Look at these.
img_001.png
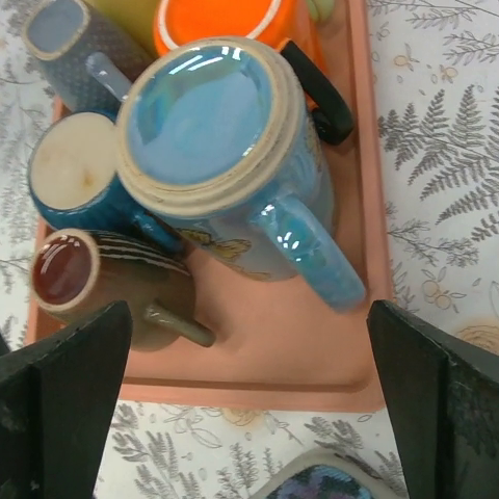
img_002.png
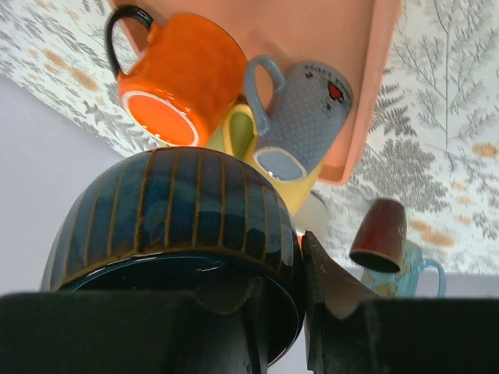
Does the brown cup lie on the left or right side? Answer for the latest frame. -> Right.
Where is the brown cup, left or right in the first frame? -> Left.
